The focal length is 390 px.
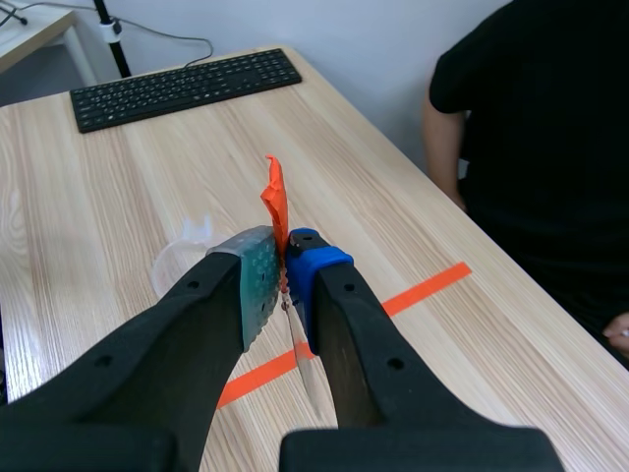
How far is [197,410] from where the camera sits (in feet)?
0.278

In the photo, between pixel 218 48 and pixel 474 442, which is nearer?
pixel 474 442

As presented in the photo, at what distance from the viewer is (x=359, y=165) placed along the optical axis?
63.0cm

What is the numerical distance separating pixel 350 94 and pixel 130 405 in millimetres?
938

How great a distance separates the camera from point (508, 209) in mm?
637

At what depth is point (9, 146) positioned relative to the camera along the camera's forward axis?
0.615 metres

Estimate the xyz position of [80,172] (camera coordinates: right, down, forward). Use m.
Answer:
(-0.370, -0.095, 0.586)

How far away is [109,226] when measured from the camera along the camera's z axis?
0.528 meters

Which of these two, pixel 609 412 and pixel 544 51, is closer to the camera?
pixel 609 412

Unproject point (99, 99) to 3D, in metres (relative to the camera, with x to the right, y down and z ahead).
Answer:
(-0.393, -0.240, 0.677)

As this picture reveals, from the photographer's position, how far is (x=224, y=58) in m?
0.782

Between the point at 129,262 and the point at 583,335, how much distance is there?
1.886ft

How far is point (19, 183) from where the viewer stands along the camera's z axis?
1.859 feet

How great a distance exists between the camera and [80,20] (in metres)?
0.945

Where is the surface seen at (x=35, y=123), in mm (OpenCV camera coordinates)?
(-488, -190, 651)

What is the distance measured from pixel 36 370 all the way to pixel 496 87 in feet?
2.404

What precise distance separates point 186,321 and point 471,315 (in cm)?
45.8

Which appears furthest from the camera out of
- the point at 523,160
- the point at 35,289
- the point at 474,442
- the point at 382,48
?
the point at 382,48

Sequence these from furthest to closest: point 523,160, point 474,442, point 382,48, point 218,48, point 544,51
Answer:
point 218,48 → point 382,48 → point 523,160 → point 544,51 → point 474,442

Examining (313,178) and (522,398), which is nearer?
(522,398)

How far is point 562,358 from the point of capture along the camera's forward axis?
444 mm

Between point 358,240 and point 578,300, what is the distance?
38.9cm

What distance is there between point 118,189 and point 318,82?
433 mm
